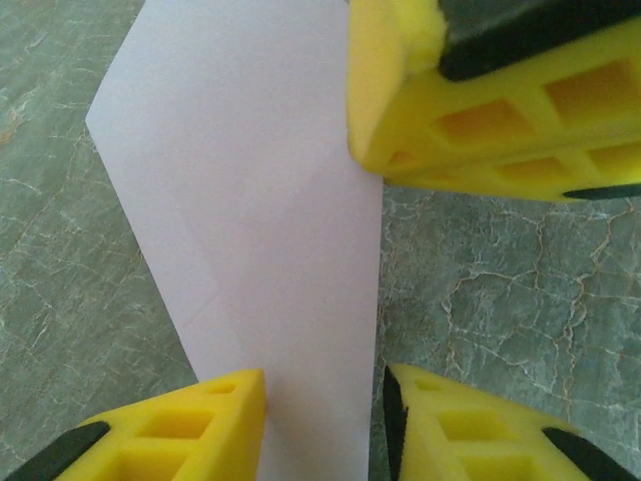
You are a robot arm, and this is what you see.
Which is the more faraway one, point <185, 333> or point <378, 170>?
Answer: Point <185, 333>.
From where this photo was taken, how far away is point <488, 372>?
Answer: Around 122 millimeters.
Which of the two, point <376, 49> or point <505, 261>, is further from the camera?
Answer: Point <505, 261>.
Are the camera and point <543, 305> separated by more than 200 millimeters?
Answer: No.
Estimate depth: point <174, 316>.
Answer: Around 143 millimeters.
